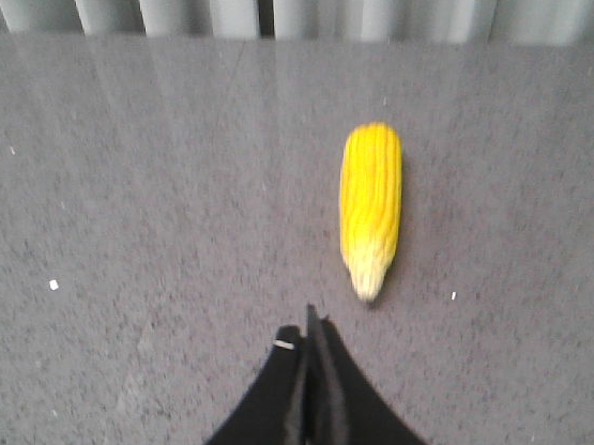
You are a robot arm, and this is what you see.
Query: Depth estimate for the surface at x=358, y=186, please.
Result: About 40.9 cm
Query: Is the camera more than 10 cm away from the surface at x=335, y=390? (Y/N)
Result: N
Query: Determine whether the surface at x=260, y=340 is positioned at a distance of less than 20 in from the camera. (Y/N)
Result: Y
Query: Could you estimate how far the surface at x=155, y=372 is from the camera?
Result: About 34.4 cm
